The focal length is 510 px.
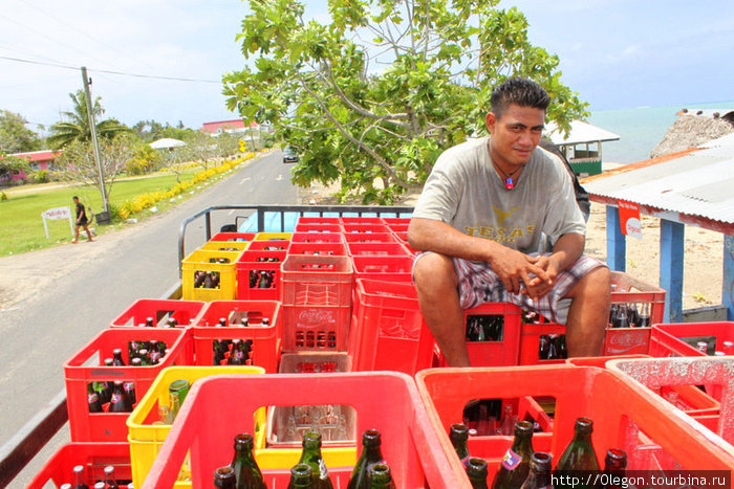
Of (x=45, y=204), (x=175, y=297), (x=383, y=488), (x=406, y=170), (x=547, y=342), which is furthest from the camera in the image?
(x=45, y=204)

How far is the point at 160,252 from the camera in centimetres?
1471

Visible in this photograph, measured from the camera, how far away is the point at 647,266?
37.8 feet

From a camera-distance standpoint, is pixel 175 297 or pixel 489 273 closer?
pixel 489 273

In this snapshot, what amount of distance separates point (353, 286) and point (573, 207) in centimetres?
139

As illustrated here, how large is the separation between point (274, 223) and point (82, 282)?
6.46 m

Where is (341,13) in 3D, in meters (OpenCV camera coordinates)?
(-0.42, -3.77, 8.26)

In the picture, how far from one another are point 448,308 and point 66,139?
4754cm

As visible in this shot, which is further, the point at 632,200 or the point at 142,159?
the point at 142,159

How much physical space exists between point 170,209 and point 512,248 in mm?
24504

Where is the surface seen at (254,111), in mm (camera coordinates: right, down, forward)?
(-1679, -1984, 7566)

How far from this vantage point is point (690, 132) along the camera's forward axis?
764 inches

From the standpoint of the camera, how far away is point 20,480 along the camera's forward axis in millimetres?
4883

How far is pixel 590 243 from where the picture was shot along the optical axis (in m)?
14.7

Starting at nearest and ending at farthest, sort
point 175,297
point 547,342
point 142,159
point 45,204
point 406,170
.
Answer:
point 547,342
point 175,297
point 406,170
point 45,204
point 142,159

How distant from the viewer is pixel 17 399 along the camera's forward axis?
6.25 metres

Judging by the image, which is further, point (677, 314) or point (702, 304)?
point (702, 304)

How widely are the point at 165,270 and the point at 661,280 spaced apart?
10.9m

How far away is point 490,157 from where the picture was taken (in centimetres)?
279

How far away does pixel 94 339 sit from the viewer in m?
2.68

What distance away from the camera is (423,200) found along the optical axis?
276 centimetres

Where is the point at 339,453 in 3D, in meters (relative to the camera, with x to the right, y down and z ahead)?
(-0.10, 0.77, 1.87)

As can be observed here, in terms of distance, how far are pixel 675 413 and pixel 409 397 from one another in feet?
2.13
